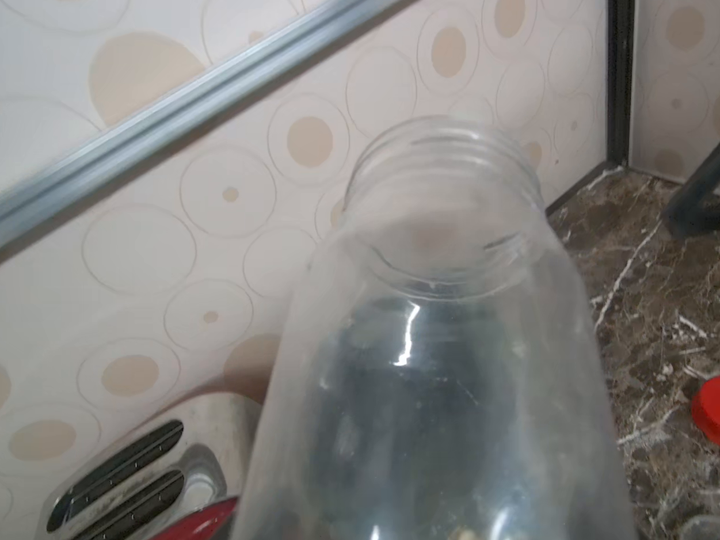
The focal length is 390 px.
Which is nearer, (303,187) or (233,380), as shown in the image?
(303,187)

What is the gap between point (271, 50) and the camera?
422 millimetres

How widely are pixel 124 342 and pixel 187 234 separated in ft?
0.482

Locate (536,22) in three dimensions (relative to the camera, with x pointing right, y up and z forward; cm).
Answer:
(26.9, 35.2, 55.8)

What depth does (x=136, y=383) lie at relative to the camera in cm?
54.6

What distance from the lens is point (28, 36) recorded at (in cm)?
37.9

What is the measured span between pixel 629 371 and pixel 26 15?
69.0 cm

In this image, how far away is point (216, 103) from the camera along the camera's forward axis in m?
0.421

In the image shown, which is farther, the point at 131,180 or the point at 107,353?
the point at 107,353

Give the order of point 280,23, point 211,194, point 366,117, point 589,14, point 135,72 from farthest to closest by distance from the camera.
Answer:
1. point 589,14
2. point 366,117
3. point 211,194
4. point 280,23
5. point 135,72

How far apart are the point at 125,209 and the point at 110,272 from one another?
72 millimetres

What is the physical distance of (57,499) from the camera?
0.464 m

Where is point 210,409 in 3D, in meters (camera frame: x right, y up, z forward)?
(-0.161, -0.147, 0.463)

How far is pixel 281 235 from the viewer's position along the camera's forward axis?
0.546m

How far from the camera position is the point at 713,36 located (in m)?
0.498

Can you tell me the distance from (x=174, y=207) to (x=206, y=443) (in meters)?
0.244

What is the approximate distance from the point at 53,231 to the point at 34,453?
27.0cm

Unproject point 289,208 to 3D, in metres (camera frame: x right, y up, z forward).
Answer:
(-0.087, 0.074, 0.534)

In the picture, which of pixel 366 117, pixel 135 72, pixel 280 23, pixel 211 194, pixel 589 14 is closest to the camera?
pixel 135 72

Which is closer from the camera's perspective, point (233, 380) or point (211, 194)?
point (211, 194)

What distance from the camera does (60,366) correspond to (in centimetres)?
50.0

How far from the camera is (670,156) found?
25.40 inches

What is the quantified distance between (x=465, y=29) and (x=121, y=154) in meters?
0.437
